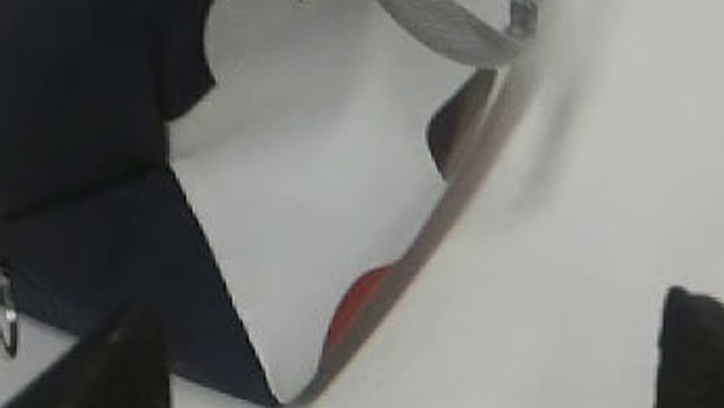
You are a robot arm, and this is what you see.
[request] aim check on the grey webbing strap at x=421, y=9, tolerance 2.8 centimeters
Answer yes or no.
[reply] Yes
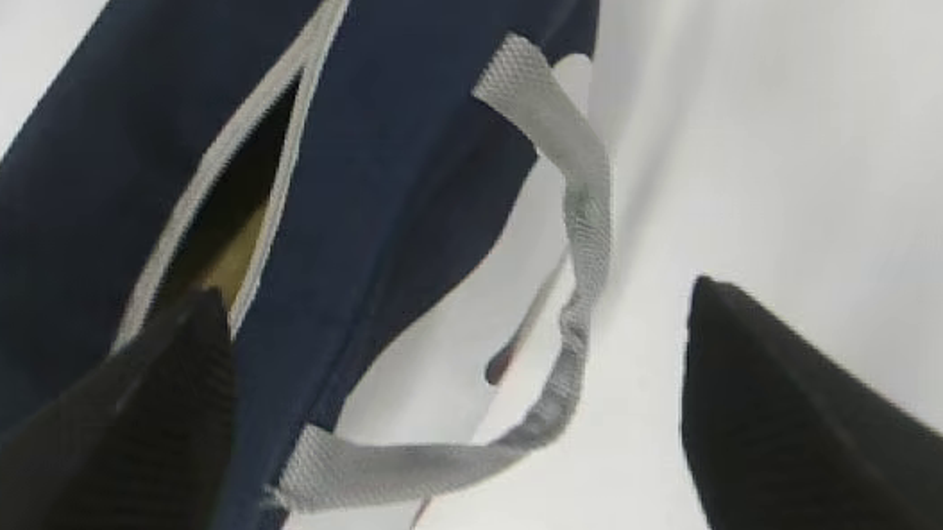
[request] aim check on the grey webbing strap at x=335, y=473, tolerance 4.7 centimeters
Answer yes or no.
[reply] No
